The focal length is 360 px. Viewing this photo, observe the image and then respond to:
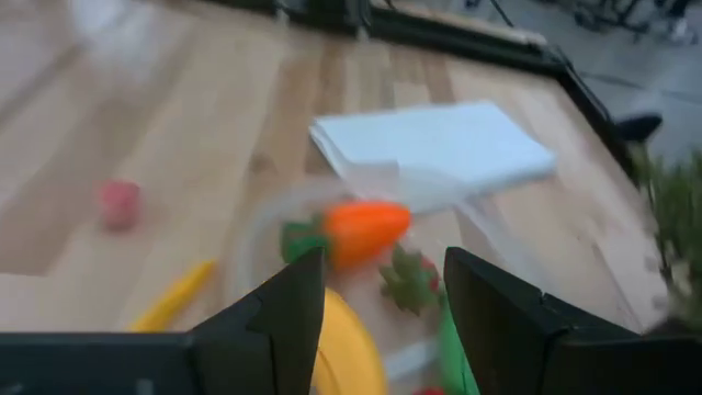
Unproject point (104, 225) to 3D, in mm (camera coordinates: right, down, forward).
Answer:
(-155, 15, 222)

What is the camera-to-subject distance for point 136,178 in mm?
252

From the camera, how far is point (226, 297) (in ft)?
0.685

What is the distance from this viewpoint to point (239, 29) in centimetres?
43.4

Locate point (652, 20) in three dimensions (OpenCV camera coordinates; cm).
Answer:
(277.3, -167.5, 325.5)

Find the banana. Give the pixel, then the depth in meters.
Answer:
(346, 351), 0.165 meters

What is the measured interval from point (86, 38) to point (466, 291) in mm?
435

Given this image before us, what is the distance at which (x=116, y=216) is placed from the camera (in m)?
0.215

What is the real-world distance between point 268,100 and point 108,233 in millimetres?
189

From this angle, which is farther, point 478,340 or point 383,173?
point 383,173

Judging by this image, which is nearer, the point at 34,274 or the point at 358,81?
the point at 34,274

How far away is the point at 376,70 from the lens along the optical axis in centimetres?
43.7

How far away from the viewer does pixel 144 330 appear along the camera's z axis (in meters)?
0.182

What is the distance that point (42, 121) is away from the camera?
269mm

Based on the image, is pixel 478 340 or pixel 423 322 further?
pixel 423 322

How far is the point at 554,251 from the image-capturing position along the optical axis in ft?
0.959

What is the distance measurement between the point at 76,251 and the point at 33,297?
31 millimetres

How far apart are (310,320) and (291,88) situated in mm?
327
